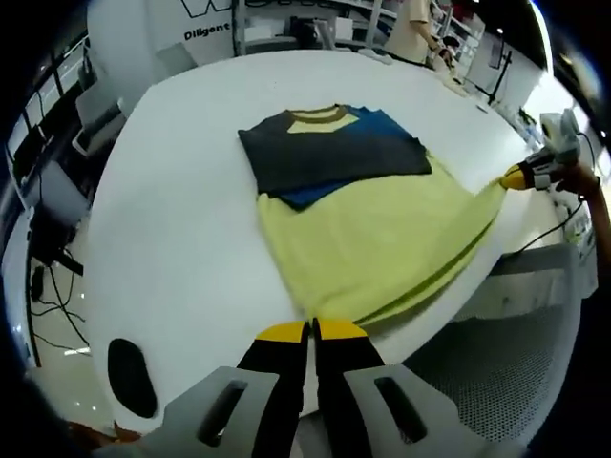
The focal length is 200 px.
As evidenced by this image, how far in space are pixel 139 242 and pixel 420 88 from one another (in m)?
1.03

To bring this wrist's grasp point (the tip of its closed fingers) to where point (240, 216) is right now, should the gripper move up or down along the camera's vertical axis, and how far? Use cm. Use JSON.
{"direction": "up", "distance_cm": 6.6}

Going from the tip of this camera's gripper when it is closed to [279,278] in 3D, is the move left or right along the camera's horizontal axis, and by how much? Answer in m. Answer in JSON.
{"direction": "left", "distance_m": 0.030}

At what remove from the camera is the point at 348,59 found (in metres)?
0.71

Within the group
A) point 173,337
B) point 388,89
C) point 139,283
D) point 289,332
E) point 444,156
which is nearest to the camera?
point 289,332

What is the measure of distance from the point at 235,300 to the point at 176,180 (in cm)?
21.3

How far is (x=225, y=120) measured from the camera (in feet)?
1.14

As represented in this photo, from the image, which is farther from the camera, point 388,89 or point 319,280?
point 388,89

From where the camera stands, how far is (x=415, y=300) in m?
0.19

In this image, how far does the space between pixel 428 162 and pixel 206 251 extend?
392 mm

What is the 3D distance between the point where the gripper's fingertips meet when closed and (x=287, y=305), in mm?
77

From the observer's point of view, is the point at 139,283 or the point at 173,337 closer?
the point at 173,337

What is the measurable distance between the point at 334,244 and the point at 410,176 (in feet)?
0.63

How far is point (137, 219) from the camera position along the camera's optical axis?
224 millimetres

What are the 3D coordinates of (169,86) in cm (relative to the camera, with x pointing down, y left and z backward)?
(-57.3, 56.4, -50.7)

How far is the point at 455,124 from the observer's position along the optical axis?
0.47 meters

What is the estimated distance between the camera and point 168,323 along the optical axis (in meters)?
0.17

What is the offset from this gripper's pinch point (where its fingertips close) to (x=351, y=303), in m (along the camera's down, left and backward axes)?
(0.019, -0.041, -0.051)

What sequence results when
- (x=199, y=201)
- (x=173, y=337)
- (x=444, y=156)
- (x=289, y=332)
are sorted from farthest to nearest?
1. (x=444, y=156)
2. (x=199, y=201)
3. (x=173, y=337)
4. (x=289, y=332)

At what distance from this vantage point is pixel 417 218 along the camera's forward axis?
0.847 ft

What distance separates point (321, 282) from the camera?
0.672ft

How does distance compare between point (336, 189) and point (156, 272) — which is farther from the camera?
point (336, 189)

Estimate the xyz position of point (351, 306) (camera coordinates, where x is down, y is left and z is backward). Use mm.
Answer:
(71, -38, -173)

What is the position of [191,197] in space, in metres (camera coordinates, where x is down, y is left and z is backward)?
(-0.045, 0.167, -0.249)

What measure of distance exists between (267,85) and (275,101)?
0.13 metres

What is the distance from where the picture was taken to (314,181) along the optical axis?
0.27 meters

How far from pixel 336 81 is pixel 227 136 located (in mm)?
405
